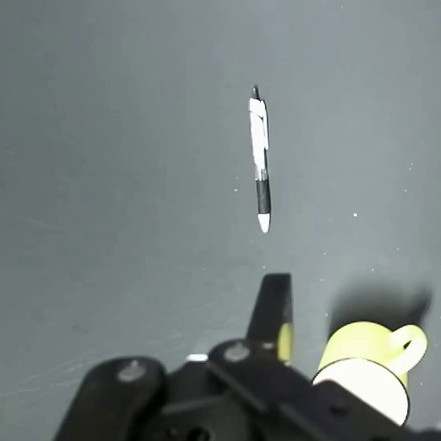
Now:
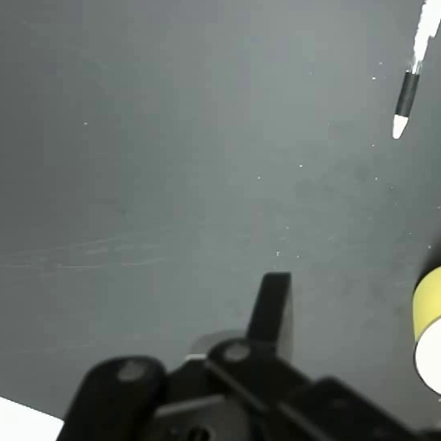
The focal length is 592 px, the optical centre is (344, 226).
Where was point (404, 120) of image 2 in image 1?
[266, 216]
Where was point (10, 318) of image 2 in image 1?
[26, 436]
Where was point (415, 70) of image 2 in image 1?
[261, 177]
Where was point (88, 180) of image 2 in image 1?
[54, 314]
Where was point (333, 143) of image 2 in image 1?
[221, 246]
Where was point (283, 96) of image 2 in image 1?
[173, 219]
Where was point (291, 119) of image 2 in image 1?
[184, 235]
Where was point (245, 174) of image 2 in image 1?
[164, 285]
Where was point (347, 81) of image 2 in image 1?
[216, 197]
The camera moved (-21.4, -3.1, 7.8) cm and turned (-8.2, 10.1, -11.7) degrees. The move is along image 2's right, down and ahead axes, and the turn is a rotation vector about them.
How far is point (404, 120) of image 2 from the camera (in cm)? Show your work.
Match in image 1: (266, 216)
Lens distortion: small
Without the rotation = (266, 216) rotated by (8.2, -10.1, 11.7) degrees = (168, 101)
Disparity in x = 168 - 404 = -236 px
Pixels from centre = 168 - 344 = -176 px
Depth = (focal length * move right - pixels from centre * move ahead) / disparity = (592 * (-21.4) - (-176) * 7.8) / (-236) = (-12668.8 - (-1372.8)) / (-236) = -11296 / (-236) = 47.9 cm
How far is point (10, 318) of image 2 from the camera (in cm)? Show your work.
Match in image 1: (26, 436)
Lens distortion: small
Without the rotation = (26, 436) rotated by (8.2, -10.1, 11.7) degrees = (-142, 280)
Disparity in x = -142 - 10 = -152 px
Pixels from centre = -142 - 344 = -486 px
Depth = (focal length * move right - pixels from centre * move ahead) / disparity = (592 * (-21.4) - (-486) * 7.8) / (-152) = (-12668.8 - (-3790.8)) / (-152) = -8878 / (-152) = 58.4 cm
